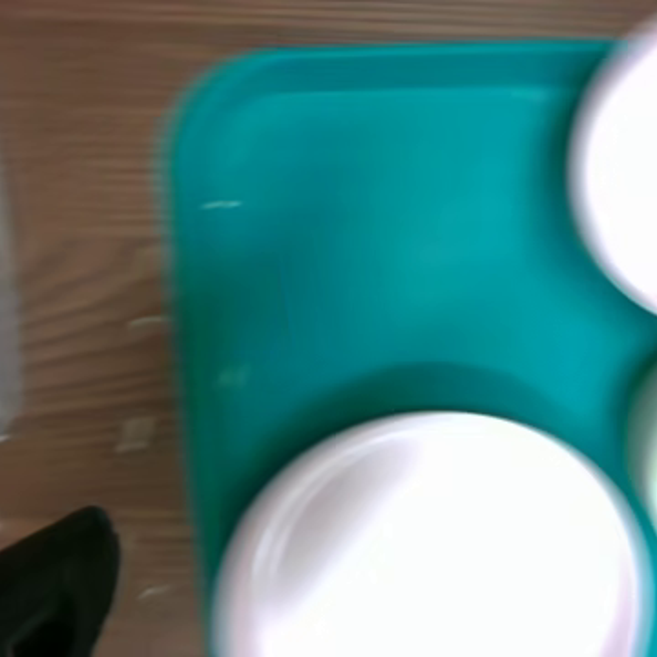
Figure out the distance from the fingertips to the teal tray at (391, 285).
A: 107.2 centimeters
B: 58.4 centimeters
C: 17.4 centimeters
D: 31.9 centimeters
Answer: C
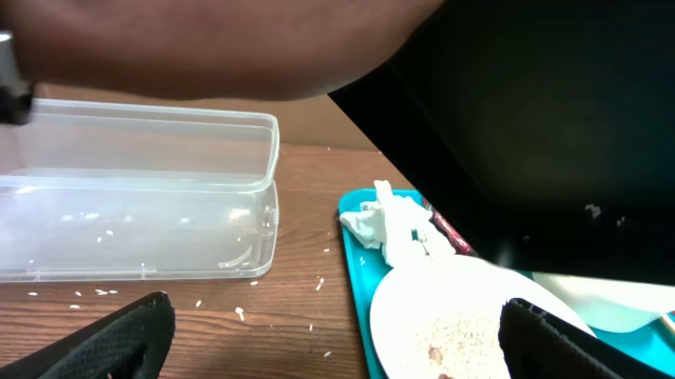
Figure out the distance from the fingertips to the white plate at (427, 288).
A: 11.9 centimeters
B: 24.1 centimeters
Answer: B
